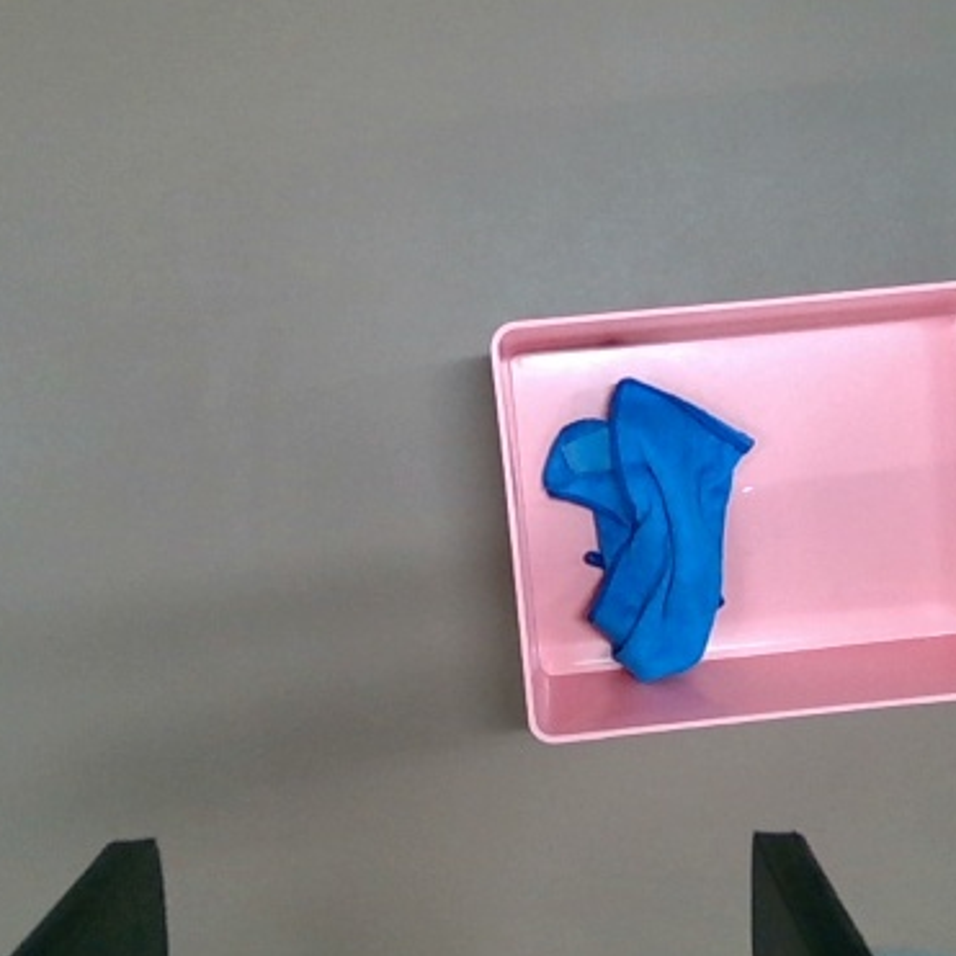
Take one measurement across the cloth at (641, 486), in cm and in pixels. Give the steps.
Physical size ≈ 16.6 cm
Edge pixels: (610, 646), (660, 394)
Size in the image = √((660 − 610)² + (646 − 394)²) = 257 px
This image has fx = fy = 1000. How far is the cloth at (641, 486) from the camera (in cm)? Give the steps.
Distance = focal length × physical size ÷ size in the image = 1000 × 16.6 ÷ 257 = 64.6 cm
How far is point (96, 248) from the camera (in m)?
0.632
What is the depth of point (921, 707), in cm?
67.5
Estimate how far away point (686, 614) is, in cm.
63.5
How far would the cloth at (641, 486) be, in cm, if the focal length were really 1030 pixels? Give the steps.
Distance = focal length × physical size ÷ size in the image = 1030 × 16.6 ÷ 257 = 66.5 cm
